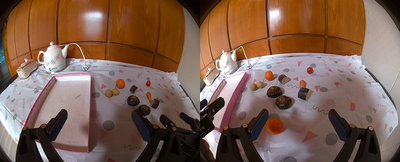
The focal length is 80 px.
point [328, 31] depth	0.40 m
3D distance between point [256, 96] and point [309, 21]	0.52 m
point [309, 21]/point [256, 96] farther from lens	point [309, 21]
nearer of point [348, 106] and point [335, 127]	point [335, 127]
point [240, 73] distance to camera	0.31 m
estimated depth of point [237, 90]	0.23 m
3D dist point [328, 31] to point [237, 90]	0.61 m
